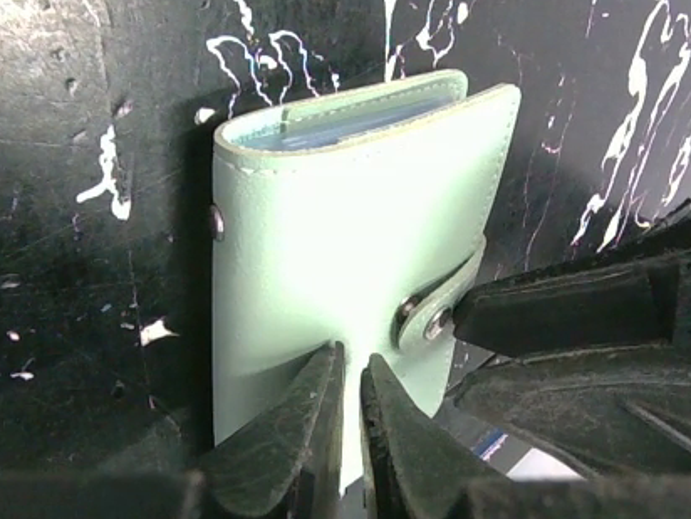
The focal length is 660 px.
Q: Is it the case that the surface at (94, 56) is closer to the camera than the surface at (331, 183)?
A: Yes.
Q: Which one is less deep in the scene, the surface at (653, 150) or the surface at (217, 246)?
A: The surface at (217, 246).
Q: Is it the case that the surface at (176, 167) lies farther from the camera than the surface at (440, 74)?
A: No.
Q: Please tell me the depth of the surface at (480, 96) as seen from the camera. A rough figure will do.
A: 5 inches.
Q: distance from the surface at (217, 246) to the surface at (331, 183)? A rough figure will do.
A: 1 inch.
